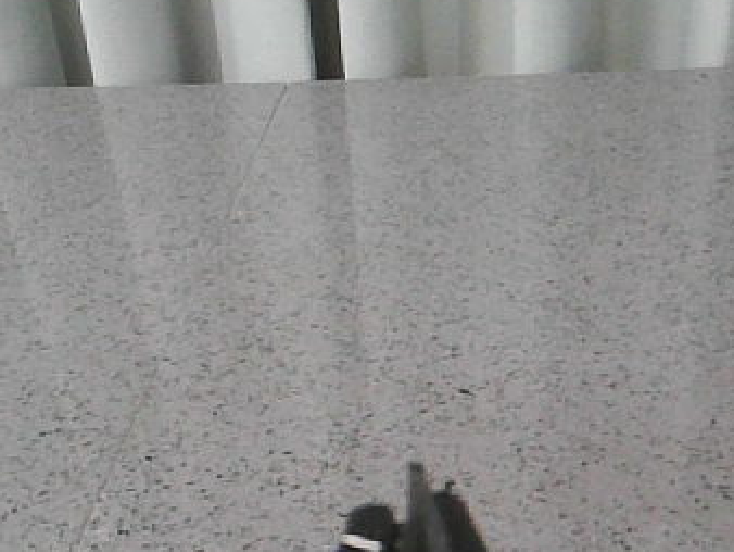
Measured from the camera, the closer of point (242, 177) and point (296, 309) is point (296, 309).
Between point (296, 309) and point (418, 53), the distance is 0.326 meters.
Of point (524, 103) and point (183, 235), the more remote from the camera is point (524, 103).
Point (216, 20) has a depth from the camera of 0.731 meters.
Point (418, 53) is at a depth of 0.733 meters.
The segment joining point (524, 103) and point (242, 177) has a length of 0.189 meters.
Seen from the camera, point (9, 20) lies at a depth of 0.737 meters.
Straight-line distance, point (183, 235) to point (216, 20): 0.254 meters.
